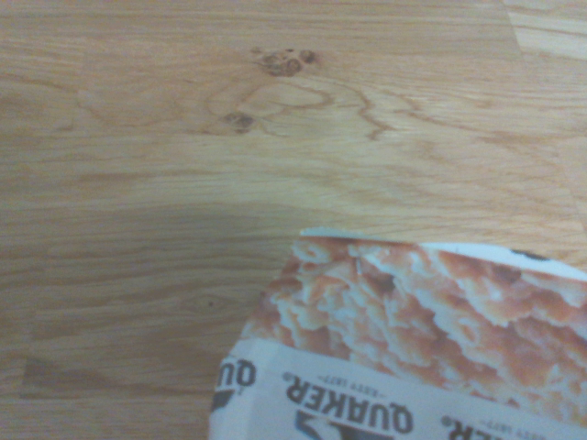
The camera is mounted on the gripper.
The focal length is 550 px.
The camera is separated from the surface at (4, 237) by 0.196 m.
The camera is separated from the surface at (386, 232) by 0.217 m.
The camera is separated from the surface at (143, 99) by 0.232 m.
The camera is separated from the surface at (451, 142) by 0.242 m.
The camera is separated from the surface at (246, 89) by 0.242 m.
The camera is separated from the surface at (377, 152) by 0.235 m.
